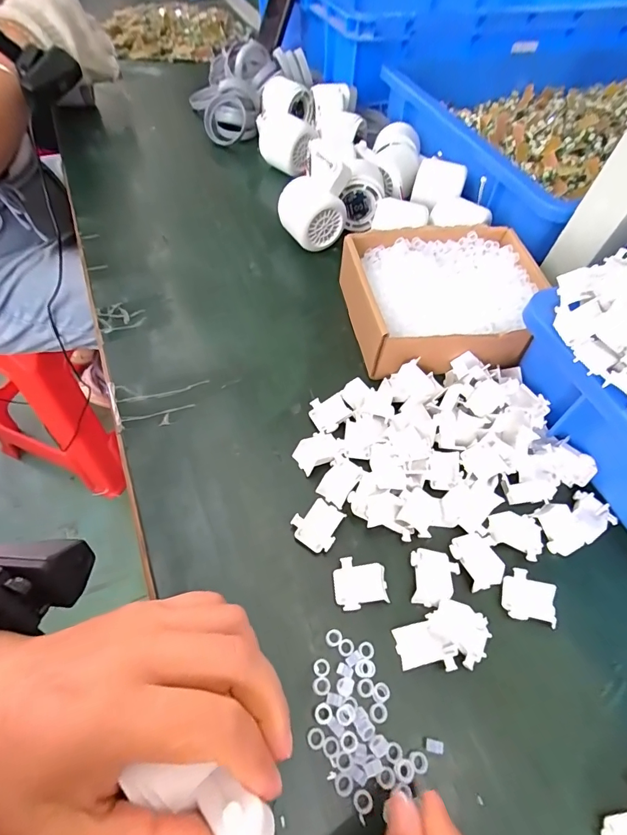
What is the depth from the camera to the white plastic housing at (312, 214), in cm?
43.4
